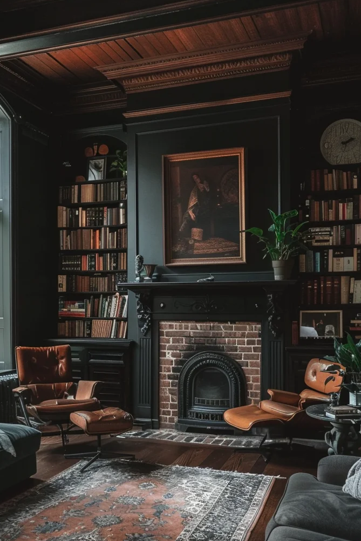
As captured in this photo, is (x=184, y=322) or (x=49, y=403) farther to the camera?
(x=184, y=322)

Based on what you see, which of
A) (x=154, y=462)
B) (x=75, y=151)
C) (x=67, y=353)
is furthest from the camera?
(x=75, y=151)

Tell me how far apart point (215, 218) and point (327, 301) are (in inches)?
60.0

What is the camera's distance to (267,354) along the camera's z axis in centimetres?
572

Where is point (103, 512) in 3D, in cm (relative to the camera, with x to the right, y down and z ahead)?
(-50, 158, 345)

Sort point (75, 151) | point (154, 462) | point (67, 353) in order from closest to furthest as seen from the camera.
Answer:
1. point (154, 462)
2. point (67, 353)
3. point (75, 151)

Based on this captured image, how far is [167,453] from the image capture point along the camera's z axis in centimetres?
494

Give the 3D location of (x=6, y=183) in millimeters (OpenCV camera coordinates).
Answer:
(-1974, -983, 6219)

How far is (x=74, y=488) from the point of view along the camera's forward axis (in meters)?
3.90

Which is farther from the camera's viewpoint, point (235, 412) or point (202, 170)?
point (202, 170)

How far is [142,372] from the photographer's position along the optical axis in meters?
6.16

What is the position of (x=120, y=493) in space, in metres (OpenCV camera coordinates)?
(-0.43, 1.60, 3.81)

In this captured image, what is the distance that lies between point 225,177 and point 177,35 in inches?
58.6

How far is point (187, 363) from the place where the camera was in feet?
19.7

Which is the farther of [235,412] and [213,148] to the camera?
[213,148]

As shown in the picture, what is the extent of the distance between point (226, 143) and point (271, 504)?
3822mm

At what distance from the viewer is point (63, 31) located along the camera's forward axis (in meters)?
3.98

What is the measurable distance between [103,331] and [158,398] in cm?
111

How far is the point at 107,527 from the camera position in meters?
3.20

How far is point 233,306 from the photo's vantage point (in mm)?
5849

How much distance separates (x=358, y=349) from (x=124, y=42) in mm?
3798

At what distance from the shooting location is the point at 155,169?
20.7 feet

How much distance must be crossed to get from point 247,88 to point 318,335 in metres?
2.75
